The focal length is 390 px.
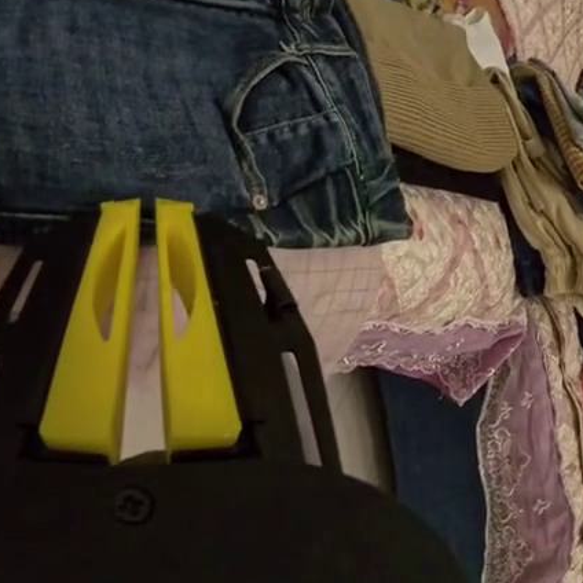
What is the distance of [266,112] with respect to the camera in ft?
1.253

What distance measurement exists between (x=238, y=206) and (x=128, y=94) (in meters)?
0.150

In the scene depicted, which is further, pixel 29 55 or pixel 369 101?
pixel 369 101

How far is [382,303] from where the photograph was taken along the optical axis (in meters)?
0.568

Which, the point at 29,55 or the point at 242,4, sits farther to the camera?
the point at 242,4

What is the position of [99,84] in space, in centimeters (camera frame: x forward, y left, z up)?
(28.5, 16.6, 18.7)

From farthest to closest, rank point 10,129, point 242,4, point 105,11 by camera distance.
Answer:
1. point 242,4
2. point 105,11
3. point 10,129

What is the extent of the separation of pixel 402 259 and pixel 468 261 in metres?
0.203

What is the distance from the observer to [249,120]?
0.375 m

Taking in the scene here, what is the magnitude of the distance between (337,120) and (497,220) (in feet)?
1.847

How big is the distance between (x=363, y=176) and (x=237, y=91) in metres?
0.163

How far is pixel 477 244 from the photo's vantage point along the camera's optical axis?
71.3 cm

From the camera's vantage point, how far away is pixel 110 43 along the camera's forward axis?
0.990ft

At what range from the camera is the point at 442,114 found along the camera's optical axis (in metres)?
0.596

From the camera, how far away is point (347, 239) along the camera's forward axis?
0.387 m

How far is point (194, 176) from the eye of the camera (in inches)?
12.68

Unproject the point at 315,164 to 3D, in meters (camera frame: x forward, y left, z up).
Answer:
(0.383, -0.028, 0.125)

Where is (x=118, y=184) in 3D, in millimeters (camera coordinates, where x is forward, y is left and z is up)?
(278, 135, 83)

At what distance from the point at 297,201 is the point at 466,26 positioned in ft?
3.784

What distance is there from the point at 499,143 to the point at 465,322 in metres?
0.345

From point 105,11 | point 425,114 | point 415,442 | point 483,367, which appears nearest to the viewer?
point 105,11

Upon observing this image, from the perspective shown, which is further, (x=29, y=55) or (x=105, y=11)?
(x=105, y=11)

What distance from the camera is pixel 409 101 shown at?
53.1 cm
